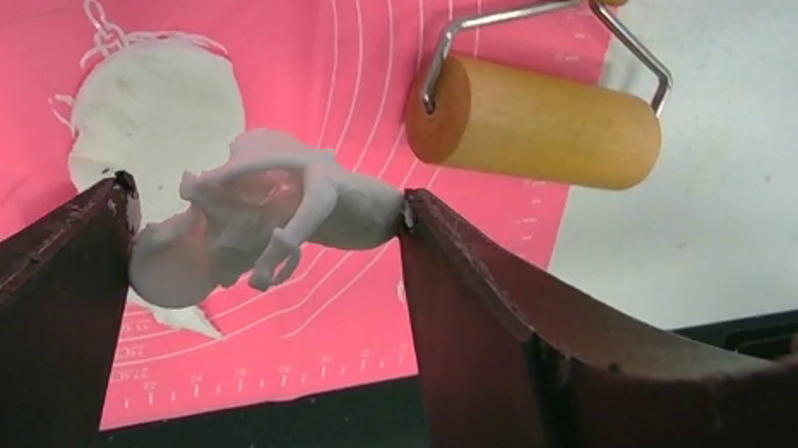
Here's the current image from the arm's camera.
Prompt: do the fingertips overshoot the thin white dumpling wrapper at column 156, row 120 when the gripper goes 41 mm forward? Return a boolean.
Response: False

Prompt: Is the roller at column 509, row 120 to the left or right of the thin white dumpling wrapper at column 156, row 120 in the image?
Response: Right

Prompt: Would moving the gripper ahead by 52 mm leave its fingertips short of the roller at column 509, row 120? Return a boolean.
Response: True

